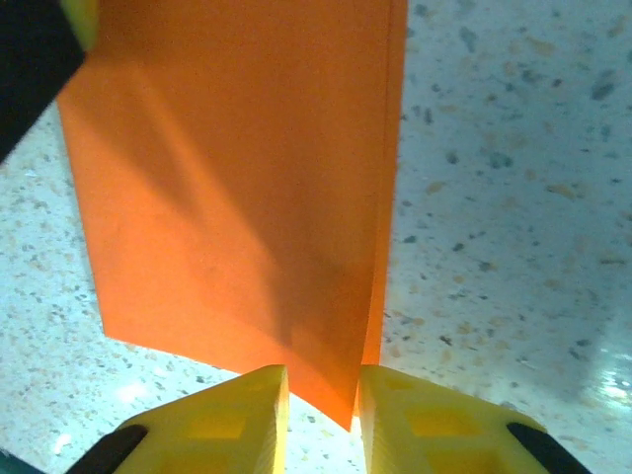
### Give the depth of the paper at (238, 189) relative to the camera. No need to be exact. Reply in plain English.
The paper at (238, 189) appears at a camera distance of 10 centimeters.

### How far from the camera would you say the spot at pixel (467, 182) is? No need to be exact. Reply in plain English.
The camera's distance to the spot at pixel (467, 182) comes out to 8 centimeters.

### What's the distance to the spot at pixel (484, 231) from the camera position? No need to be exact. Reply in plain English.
In camera coordinates, the spot at pixel (484, 231) has a depth of 8 centimeters.

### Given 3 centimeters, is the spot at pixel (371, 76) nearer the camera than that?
no

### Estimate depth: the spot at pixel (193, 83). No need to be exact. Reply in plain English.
Seen from the camera, the spot at pixel (193, 83) lies at a depth of 9 centimeters.

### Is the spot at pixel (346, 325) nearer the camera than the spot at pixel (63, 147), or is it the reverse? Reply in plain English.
Of the spot at pixel (63, 147) and the spot at pixel (346, 325), the one nearer the lens is the spot at pixel (346, 325).

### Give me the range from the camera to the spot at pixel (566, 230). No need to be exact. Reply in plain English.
Measured from the camera, the spot at pixel (566, 230) is 7 centimeters away.

